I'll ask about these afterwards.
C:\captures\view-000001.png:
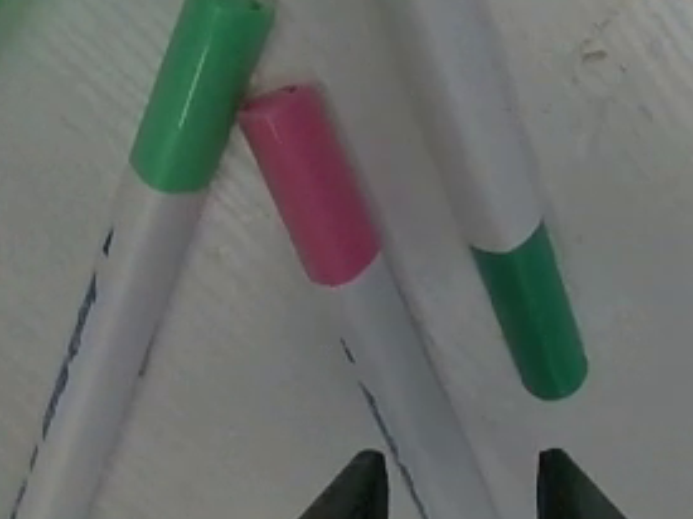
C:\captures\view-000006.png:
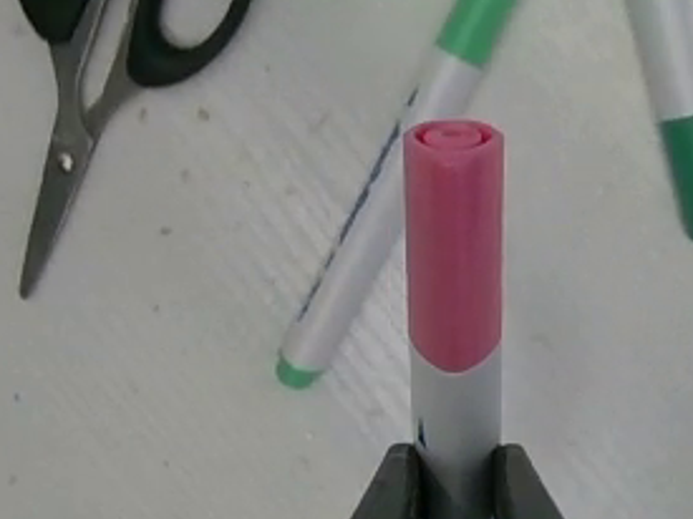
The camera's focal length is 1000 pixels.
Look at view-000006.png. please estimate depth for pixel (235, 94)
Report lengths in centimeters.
The range from the camera to pixel (235, 94) is 25.2 cm.
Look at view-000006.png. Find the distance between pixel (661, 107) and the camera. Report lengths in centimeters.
Pixel (661, 107) is at a depth of 23.0 cm.
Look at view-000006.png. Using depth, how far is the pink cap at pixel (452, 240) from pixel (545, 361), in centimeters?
Going straight from the pink cap at pixel (452, 240) to pixel (545, 361) covers 13.5 cm.
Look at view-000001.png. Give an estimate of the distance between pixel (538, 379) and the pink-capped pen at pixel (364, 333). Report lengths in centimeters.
A straight line from pixel (538, 379) to the pink-capped pen at pixel (364, 333) would be 3.1 cm long.
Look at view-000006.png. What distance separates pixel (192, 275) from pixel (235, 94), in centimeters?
The distance from pixel (192, 275) to pixel (235, 94) is 4.8 cm.
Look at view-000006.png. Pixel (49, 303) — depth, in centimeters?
The camera sees pixel (49, 303) at a depth of 27.2 cm.
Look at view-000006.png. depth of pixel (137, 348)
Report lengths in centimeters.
Pixel (137, 348) appears at a camera distance of 27.0 cm.
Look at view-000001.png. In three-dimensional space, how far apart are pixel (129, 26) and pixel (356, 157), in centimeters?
The vector from pixel (129, 26) to pixel (356, 157) has a length of 3.9 cm.
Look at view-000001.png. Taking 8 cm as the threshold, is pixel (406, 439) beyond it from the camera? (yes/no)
yes
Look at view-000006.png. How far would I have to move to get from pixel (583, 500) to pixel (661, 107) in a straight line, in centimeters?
The vector from pixel (583, 500) to pixel (661, 107) has a length of 10.4 cm.
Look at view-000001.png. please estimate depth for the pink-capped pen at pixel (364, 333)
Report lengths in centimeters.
The photo places the pink-capped pen at pixel (364, 333) at a depth of 17.3 cm.
